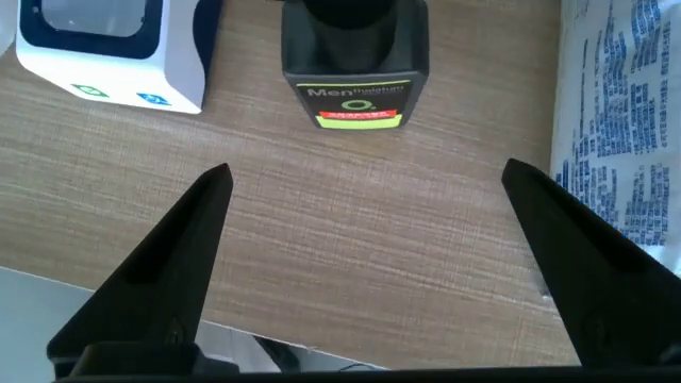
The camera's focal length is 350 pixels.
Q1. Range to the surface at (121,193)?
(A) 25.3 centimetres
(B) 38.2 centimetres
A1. A

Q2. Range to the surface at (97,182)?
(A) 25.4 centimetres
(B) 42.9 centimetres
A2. A

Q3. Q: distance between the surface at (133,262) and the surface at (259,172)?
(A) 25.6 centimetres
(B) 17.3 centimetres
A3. B

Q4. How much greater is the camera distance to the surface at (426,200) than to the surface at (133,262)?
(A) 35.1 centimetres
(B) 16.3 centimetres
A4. B

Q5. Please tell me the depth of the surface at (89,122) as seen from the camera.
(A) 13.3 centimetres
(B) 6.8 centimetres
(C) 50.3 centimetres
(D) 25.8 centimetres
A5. D

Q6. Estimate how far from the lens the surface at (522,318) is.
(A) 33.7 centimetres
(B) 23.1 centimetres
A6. B

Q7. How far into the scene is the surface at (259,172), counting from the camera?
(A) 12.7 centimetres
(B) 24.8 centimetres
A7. B

